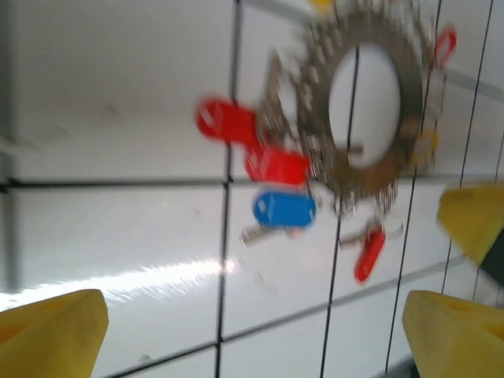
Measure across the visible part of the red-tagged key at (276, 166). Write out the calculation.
Physical size ~ 2.1 cm
Opposite edges: (275, 182), (279, 147)
Size in pixels = sqrt((279 - 275)**2 + (182 - 147)**2) = 35 px
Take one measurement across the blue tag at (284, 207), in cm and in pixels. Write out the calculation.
Physical size ~ 2.2 cm
Opposite edges: (284, 192), (284, 227)
Size in pixels = 227 - 192 = 35 px
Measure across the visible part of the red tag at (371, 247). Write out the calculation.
Physical size ~ 4.6 cm
Opposite edges: (357, 279), (380, 230)
Size in pixels = sqrt((380 - 357)**2 + (279 - 230)**2) = 54 px
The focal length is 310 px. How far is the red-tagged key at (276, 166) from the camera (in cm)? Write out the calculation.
Distance = focal length * physical size / size in pixels = 310 * 2.1 / 35 = 18.6 cm
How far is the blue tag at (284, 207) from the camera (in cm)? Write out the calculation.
Distance = focal length * physical size / size in pixels = 310 * 2.2 / 35 = 19.5 cm
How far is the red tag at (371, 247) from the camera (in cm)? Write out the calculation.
Distance = focal length * physical size / size in pixels = 310 * 4.6 / 54 = 26.4 cm
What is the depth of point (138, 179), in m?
0.149
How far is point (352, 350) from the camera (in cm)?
27.7
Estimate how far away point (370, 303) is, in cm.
28.1
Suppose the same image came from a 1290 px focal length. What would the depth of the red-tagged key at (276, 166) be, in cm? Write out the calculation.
Distance = focal length * physical size / size in pixels = 1290 * 2.1 / 35 = 77.4 cm
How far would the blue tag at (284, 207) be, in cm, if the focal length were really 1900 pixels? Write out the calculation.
Distance = focal length * physical size / size in pixels = 1900 * 2.2 / 35 = 119.4 cm
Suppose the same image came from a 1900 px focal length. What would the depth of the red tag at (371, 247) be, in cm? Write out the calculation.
Distance = focal length * physical size / size in pixels = 1900 * 4.6 / 54 = 161.9 cm
